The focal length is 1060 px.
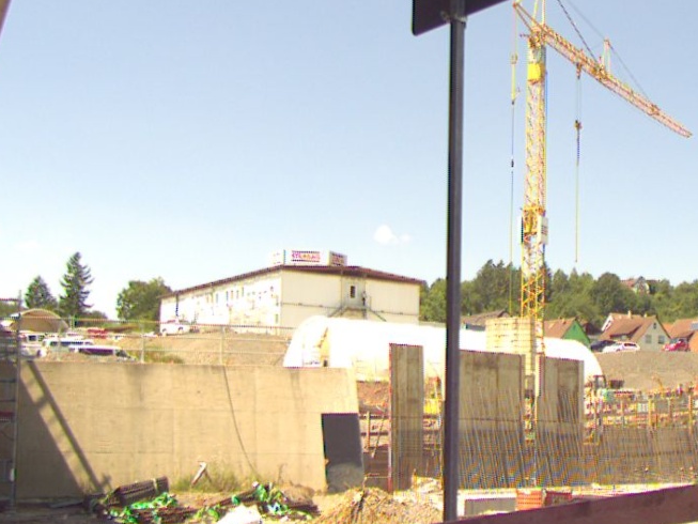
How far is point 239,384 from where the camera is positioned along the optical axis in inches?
1271

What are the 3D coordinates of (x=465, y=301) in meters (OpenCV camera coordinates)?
(0.43, 0.14, 3.86)

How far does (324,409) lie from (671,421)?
22.7m

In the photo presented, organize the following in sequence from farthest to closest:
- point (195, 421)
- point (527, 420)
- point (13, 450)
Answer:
point (527, 420) > point (195, 421) > point (13, 450)

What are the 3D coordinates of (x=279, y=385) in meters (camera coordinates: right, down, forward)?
(-2.10, 3.67, 32.71)

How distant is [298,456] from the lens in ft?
106

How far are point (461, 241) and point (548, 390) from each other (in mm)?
38603

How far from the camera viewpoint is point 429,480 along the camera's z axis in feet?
119

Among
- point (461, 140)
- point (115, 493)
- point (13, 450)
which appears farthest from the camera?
point (13, 450)

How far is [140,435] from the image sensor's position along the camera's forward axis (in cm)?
3079

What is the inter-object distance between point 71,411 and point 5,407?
1710 mm

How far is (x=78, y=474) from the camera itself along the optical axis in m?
29.8

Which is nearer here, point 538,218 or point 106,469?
point 106,469

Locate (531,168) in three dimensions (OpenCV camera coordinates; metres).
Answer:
(11.06, -5.32, 63.69)

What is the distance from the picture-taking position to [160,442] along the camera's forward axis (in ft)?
101

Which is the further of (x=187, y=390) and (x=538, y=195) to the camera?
(x=538, y=195)

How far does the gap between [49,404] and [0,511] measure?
12.2ft

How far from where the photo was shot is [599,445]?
4517 centimetres

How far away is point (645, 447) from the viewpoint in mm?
47011

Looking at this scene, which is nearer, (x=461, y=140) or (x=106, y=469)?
(x=461, y=140)

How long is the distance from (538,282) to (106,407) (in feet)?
118

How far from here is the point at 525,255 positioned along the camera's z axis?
62407 mm

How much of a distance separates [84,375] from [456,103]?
28.2 metres
